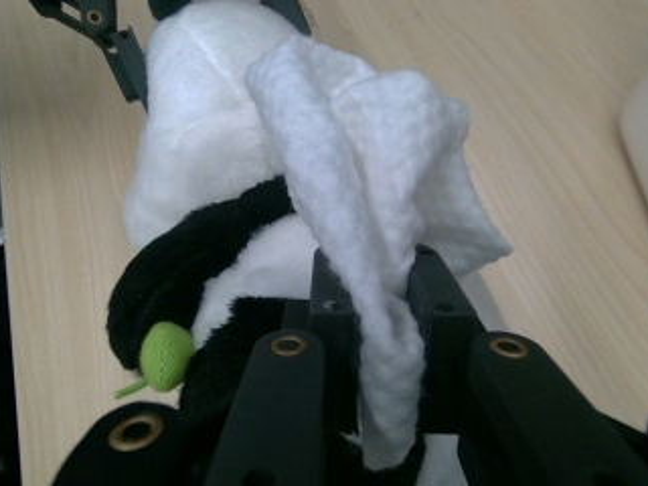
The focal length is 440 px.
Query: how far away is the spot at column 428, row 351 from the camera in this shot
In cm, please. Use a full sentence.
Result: Relative to the camera, the spot at column 428, row 351 sits at a depth of 7.6 cm.
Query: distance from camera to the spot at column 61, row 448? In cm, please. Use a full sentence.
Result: Looking through the camera, the spot at column 61, row 448 is about 23.8 cm away.
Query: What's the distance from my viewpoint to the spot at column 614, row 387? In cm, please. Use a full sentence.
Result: From where the picture was taken, the spot at column 614, row 387 is about 22.7 cm away.
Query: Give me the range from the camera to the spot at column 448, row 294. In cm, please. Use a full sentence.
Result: The camera sees the spot at column 448, row 294 at a depth of 8.1 cm.
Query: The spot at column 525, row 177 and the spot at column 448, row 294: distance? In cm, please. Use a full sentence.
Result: As the crow flies, the spot at column 525, row 177 to the spot at column 448, row 294 is 23.4 cm.
